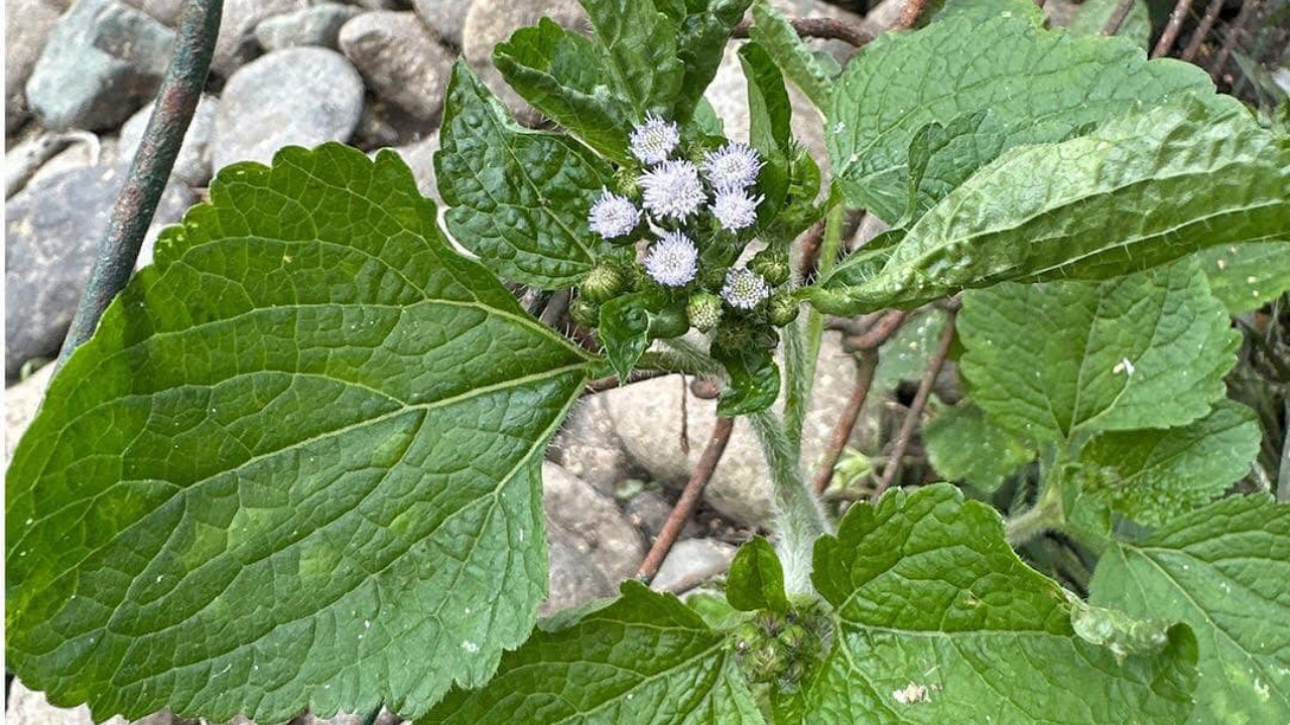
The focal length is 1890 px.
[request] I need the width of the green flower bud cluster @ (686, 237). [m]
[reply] About 0.037 meters
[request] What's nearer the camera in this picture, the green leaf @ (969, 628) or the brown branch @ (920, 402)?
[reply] The green leaf
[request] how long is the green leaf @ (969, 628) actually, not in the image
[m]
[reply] About 0.063 meters
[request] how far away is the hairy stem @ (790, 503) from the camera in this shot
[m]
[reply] About 0.334 meters
